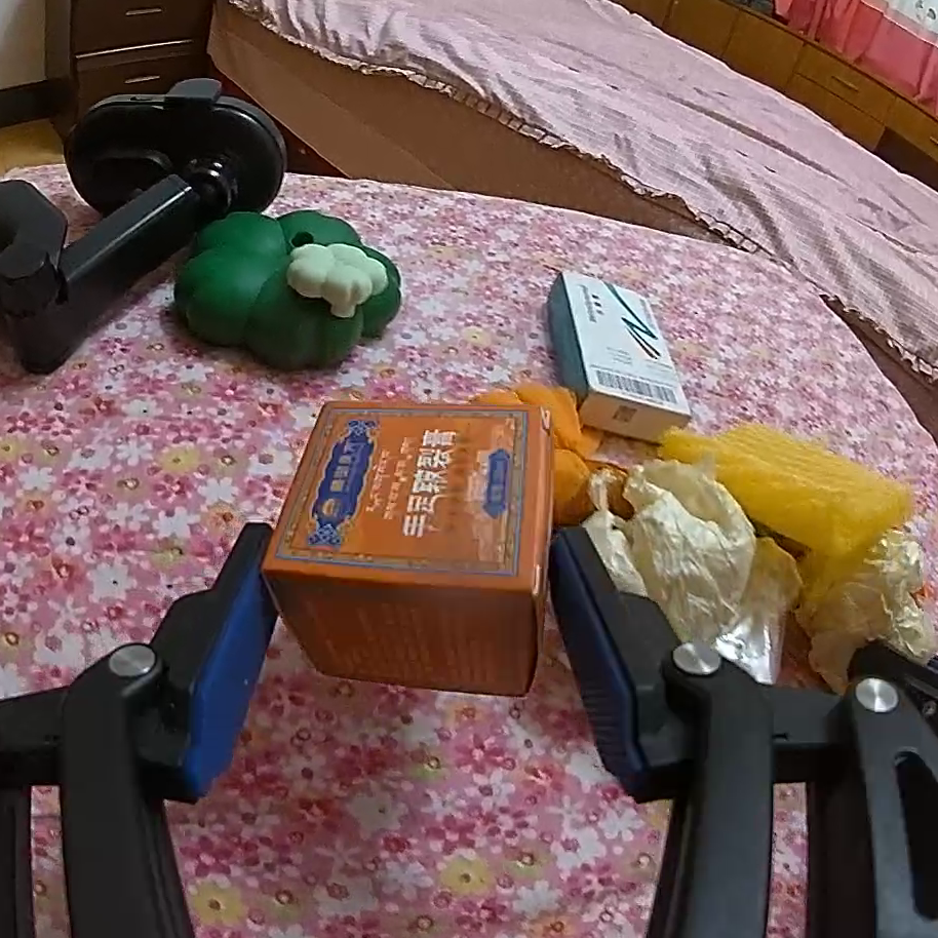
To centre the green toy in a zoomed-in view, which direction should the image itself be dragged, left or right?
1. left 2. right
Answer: 2
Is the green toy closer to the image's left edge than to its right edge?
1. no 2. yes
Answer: 2
